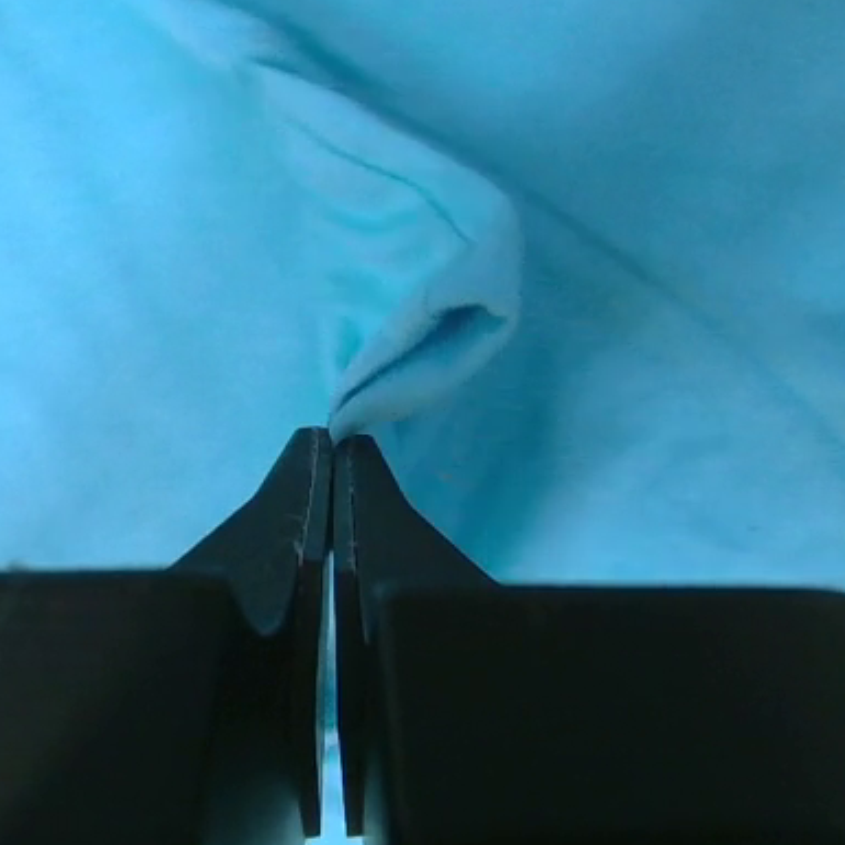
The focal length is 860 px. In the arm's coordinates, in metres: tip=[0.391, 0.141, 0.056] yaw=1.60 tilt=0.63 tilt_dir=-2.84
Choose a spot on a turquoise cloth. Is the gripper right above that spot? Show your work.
Turquoise cloth: at (593, 165)
Spot straight below the gripper: (373, 385)
Gap right in the picture ≈ 0.043 m
Gap up in the picture ≈ 0.047 m
Picture right, in the arm's axes = (cos(yaw), sin(yaw)) = (cos(1.60), sin(1.60)) = (-0.029, 1.000)
Picture up, in the arm's axes = (-sin(yaw), cos(yaw)) = (-1.000, -0.029)
Move = gap right × picture right + gap up × picture up = 0.043 × (-0.029, 1.000) + 0.047 × (-1.000, -0.029) = (-0.048, 0.042) m
New position = tip + move = (0.391, 0.141) + (-0.048, 0.042) = (0.343, 0.183) m
Distance to move = √((-0.048)² + 0.042²) = 0.064 m
Lined up (within 0.02 m)? 0.064 ≥ 0.02, so no
